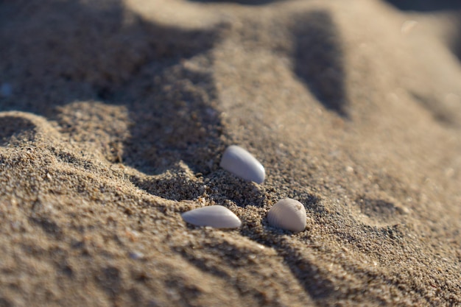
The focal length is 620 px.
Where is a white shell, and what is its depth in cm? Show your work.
Position in the image: (212, 217)
Opposite edges: (181, 214), (241, 221)
Apparent span = √((241 - 181)² + (221 - 214)²) = 60 px
Actual span ≈ 2.0 cm
Distance from the camera = focal length × actual span / apparent span = 620 × 2.0 / 60 = 20.7 cm
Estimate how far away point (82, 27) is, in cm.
28.5
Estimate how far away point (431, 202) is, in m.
0.252
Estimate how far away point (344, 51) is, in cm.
30.6
